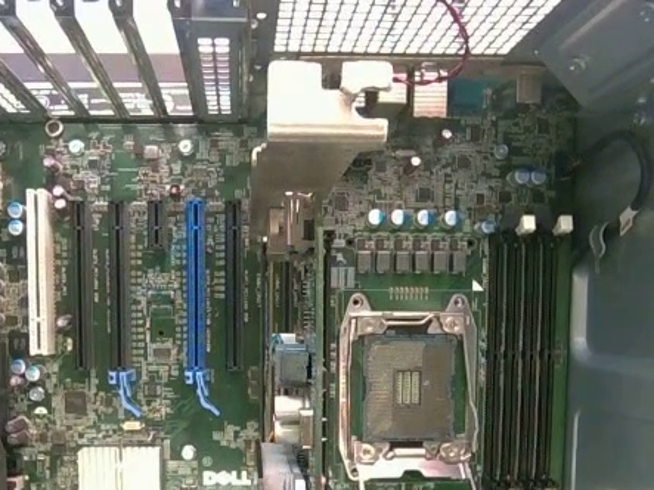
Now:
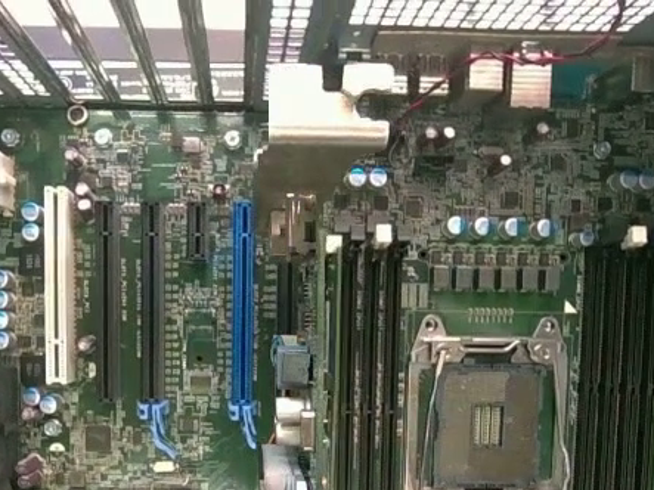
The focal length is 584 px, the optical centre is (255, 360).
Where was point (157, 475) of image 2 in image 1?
[126, 433]
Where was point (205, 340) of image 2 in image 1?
[166, 317]
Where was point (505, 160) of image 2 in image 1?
[415, 161]
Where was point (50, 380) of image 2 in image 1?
[34, 351]
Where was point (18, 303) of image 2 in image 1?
[6, 288]
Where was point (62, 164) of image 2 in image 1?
[42, 170]
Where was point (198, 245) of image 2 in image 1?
[157, 237]
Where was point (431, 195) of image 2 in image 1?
[356, 191]
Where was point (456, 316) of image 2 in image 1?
[379, 294]
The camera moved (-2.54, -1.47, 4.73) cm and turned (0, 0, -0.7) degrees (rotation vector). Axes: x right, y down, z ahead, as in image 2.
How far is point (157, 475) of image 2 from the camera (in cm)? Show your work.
In image 1: (126, 433)
Lens distortion: small
With the camera's turn undone = (126, 433) rotated by (0, 0, 0.7) degrees = (125, 431)
Disparity in y = 431 - 475 = -44 px
Pixels from centre = 431 - 360 = 71 px
Depth = (focal length * move down - pixels from centre * move ahead) / disparity = (584 * (-1.47) - 71 * 4.73) / (-44) = (-858.48 - 335.83) / (-44) = -1194.31 / (-44) = 27.1 cm
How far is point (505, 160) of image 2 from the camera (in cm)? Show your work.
In image 1: (415, 161)
Lens distortion: small
With the camera's turn undone = (415, 161) rotated by (0, 0, 0.7) degrees = (417, 163)
Disparity in x = 417 - 505 = -88 px
Pixels from centre = 417 - 255 = 162 px
Depth = (focal length * move right - pixels from centre * move ahead) / disparity = (584 * (-2.54) - 162 * 4.73) / (-88) = (-1483.36 - 766.26) / (-88) = -2249.62 / (-88) = 25.6 cm
